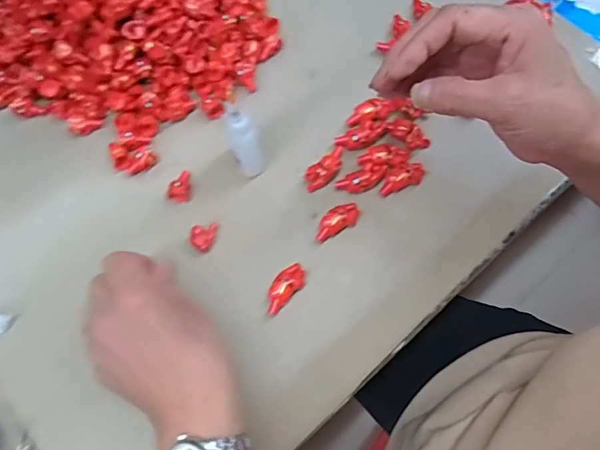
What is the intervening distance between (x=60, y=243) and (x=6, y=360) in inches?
3.61

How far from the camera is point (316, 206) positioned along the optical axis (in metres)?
0.377

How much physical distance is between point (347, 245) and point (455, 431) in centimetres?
15.8

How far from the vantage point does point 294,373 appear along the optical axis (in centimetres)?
34.0

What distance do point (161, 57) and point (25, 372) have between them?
0.264 m

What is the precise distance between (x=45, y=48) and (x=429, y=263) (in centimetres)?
36.1

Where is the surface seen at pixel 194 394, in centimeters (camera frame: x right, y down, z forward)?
(-6.1, 9.9, 27.5)

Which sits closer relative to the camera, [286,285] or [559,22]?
[286,285]

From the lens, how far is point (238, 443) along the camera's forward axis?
26.9 cm

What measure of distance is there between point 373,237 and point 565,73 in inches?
6.70

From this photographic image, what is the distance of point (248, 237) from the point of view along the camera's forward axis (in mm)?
374

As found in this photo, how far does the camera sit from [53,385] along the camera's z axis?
1.110ft

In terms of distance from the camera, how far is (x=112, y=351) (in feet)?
0.925

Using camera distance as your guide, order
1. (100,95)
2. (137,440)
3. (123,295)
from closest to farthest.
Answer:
(123,295) < (137,440) < (100,95)

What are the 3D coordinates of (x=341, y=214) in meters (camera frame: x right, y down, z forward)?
(0.032, -0.008, 0.360)

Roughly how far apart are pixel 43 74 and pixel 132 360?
266mm

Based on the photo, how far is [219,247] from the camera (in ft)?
1.215

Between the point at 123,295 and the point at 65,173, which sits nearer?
the point at 123,295

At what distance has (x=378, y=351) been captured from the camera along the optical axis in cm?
34.8

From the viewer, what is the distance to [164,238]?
0.371m

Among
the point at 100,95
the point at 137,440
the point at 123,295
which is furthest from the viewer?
the point at 100,95

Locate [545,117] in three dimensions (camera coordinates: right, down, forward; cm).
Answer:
(13.5, -5.9, 25.6)

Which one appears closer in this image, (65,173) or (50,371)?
(50,371)
